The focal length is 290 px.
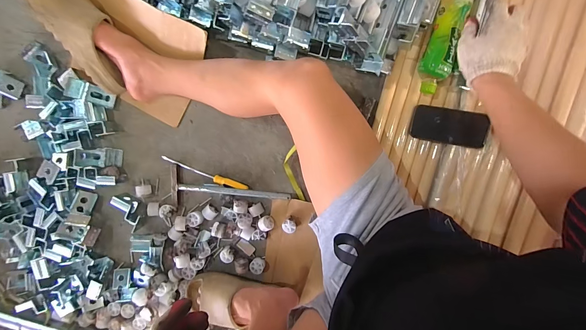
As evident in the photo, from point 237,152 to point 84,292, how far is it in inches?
22.14

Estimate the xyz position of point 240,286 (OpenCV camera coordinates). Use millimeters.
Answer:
(-120, 280, 664)

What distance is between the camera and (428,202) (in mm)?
649

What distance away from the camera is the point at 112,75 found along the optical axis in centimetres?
63.5

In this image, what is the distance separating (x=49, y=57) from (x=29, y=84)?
0.294 ft

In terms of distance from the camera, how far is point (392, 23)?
1.801 ft

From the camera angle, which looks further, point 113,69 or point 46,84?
point 46,84

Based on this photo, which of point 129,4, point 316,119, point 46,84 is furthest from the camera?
point 46,84

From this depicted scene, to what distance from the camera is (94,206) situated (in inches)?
29.39

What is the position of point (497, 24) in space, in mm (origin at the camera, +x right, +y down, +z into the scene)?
(329, -225, 462)

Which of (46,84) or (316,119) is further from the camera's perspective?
(46,84)

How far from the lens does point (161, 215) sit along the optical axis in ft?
2.369

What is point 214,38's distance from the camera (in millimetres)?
680

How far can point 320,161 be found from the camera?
545 mm

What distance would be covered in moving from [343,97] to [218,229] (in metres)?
0.436

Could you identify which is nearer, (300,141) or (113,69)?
(300,141)

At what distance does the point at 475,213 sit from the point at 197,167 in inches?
25.06

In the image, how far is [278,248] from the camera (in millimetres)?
717

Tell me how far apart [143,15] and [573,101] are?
84.4 centimetres

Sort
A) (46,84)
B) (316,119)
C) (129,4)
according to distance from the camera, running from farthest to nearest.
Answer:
(46,84) → (129,4) → (316,119)

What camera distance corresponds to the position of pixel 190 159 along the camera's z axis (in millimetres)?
716

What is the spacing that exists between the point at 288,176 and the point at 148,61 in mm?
397

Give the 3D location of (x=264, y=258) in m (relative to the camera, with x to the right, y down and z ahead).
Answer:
(-0.071, 0.235, 0.724)
